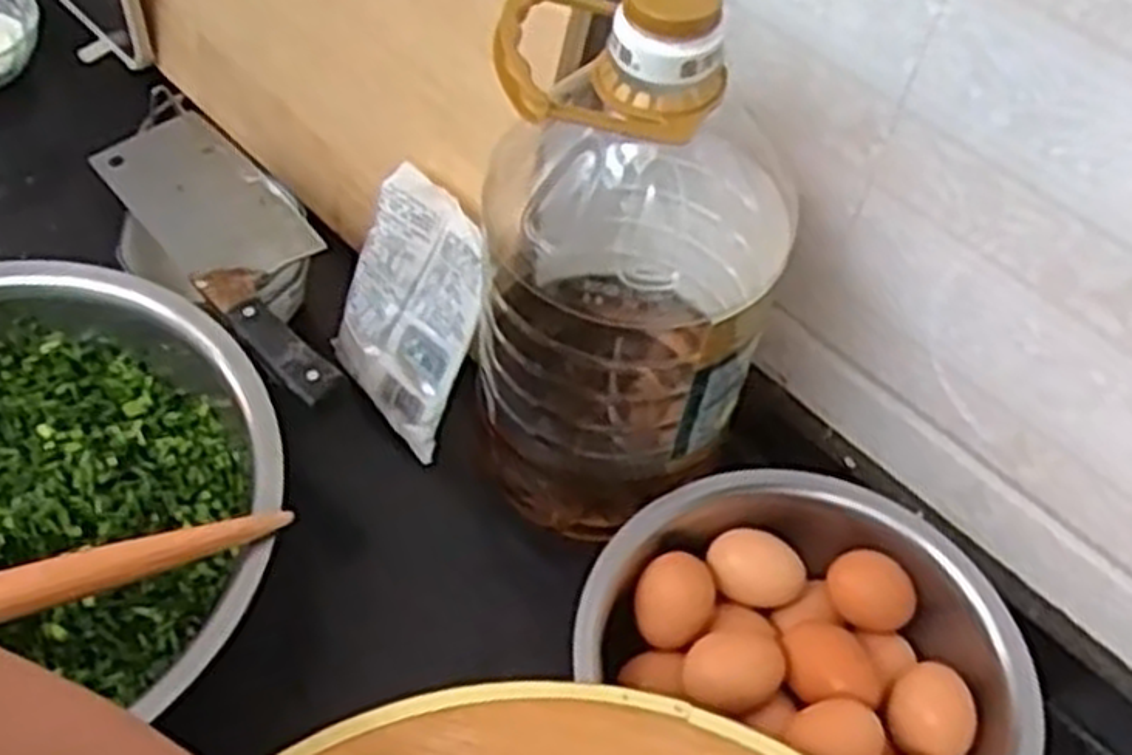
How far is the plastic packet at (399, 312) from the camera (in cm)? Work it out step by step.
Opposite edges: (402, 163), (429, 463)
Physical size ≈ 19.7 cm
Apparent size = √((429 − 402)² + (463 − 163)²) = 301 px
Focal length ≈ 1130 px
Distance = focal length × physical size ÷ apparent size = 1130 × 19.7 ÷ 301 = 74.0 cm
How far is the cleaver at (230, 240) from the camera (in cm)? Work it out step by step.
Opposite edges: (131, 136), (339, 377)
Physical size ≈ 20.9 cm
Apparent size = √((339 − 131)² + (377 − 136)²) = 318 px
Distance = focal length × physical size ÷ apparent size = 1130 × 20.9 ÷ 318 = 74.3 cm
